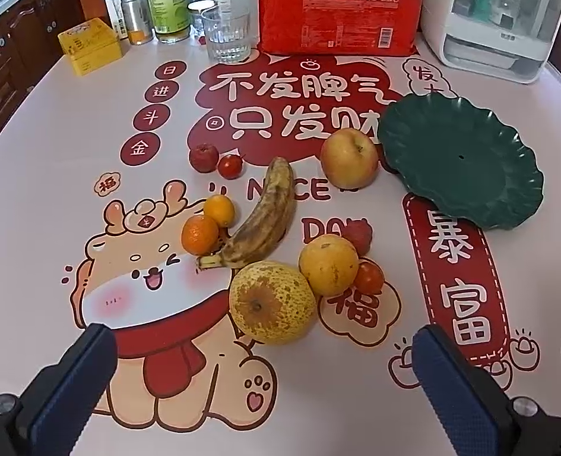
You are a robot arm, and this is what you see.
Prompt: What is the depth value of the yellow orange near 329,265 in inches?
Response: About 11.8 in

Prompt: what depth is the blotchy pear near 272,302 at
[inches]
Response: About 10.8 in

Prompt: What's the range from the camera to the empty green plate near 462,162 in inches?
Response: About 17.0 in

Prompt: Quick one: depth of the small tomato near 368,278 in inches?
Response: About 12.8 in

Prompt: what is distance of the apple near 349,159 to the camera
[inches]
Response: About 14.6 in

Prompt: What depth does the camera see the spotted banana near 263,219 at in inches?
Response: About 13.6 in

